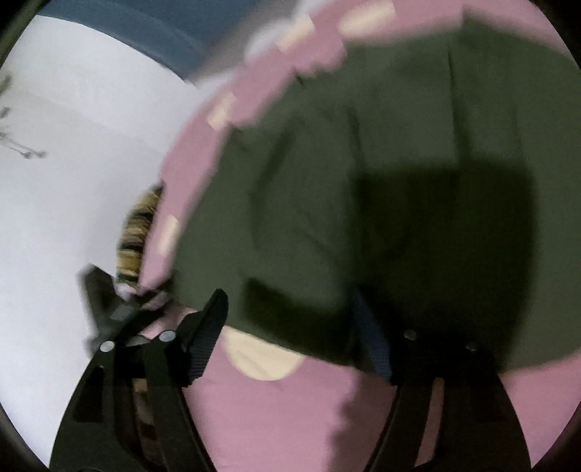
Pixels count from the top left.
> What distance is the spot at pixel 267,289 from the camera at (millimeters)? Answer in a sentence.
Its depth is about 164 mm.
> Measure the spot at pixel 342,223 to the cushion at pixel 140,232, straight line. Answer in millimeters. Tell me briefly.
Close to 740 mm.
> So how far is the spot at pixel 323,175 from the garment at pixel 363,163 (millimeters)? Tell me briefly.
About 32 mm, straight-line.
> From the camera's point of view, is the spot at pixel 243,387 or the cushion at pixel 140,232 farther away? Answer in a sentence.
I think the cushion at pixel 140,232.
